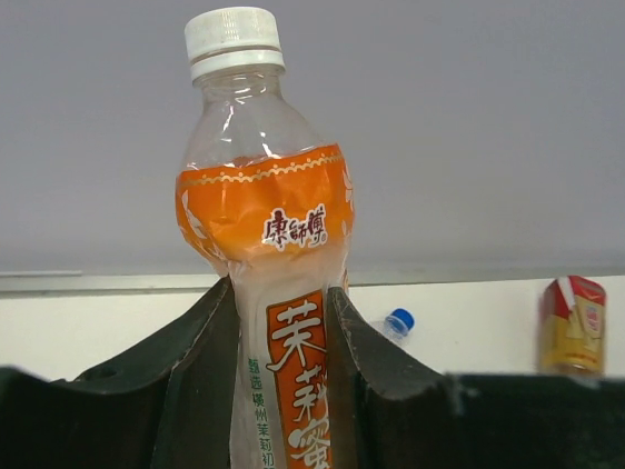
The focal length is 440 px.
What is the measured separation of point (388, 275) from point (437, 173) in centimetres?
18.7

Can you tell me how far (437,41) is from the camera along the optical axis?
1.206 feet

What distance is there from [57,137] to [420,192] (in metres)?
0.382

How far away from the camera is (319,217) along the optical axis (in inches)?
4.99

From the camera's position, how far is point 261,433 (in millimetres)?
126

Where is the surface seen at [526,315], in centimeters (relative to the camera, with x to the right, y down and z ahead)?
(29.9, 11.3, 61.6)

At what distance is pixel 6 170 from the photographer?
1.350 feet

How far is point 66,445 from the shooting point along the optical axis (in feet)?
0.096

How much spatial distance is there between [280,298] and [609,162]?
54.1 centimetres

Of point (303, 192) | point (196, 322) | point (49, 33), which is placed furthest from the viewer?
point (49, 33)

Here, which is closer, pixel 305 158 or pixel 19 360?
pixel 305 158

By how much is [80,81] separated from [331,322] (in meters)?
0.345

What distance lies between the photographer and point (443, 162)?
1.579ft

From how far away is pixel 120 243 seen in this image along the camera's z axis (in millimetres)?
522

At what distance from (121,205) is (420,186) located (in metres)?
0.334

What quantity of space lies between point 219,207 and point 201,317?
32 millimetres

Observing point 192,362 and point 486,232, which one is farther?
point 486,232

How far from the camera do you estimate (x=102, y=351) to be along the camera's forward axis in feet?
1.594

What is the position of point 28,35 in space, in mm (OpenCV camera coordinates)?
(-211, -148, 317)

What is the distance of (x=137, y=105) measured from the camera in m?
0.376

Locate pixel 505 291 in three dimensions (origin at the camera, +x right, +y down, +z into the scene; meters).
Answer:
(0.279, 0.083, 0.638)

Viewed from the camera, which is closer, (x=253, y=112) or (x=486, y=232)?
(x=253, y=112)

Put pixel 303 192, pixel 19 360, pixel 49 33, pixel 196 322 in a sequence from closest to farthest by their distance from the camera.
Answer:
pixel 196 322, pixel 303 192, pixel 49 33, pixel 19 360
